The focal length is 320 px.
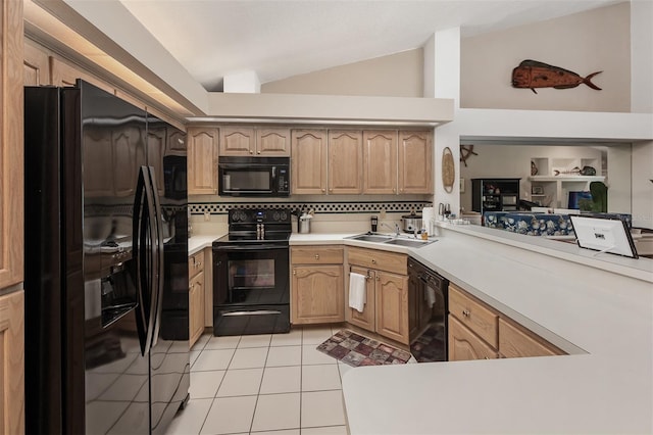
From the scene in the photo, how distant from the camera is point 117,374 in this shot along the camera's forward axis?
1.24 meters

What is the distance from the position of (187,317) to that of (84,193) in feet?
3.81

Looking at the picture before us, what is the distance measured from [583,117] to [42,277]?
480 cm

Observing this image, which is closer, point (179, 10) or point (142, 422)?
point (142, 422)

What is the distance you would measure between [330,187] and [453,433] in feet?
9.59

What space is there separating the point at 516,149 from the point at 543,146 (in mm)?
364

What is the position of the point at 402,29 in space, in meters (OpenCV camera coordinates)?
(0.77, -1.91, 3.20)

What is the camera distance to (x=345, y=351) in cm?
271

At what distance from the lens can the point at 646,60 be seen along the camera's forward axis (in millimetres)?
3889

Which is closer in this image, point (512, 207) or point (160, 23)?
point (160, 23)

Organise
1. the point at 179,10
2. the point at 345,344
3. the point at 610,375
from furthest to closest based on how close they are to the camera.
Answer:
the point at 345,344 → the point at 179,10 → the point at 610,375

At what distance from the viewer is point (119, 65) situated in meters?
1.88

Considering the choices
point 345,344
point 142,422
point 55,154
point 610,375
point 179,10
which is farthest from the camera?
point 345,344

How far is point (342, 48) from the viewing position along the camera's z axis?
3322 millimetres

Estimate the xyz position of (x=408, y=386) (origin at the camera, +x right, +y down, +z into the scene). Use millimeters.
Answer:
(193, 397, 743)

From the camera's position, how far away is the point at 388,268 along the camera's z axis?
2.79 meters

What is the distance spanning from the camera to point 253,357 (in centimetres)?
262

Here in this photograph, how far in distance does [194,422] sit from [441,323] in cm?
160

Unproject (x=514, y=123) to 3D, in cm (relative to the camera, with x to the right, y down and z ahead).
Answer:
(211, -106, 354)

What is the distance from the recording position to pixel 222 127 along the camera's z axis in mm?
3287

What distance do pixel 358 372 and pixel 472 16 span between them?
3793mm

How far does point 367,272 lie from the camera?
2936mm

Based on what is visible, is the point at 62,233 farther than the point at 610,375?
Yes
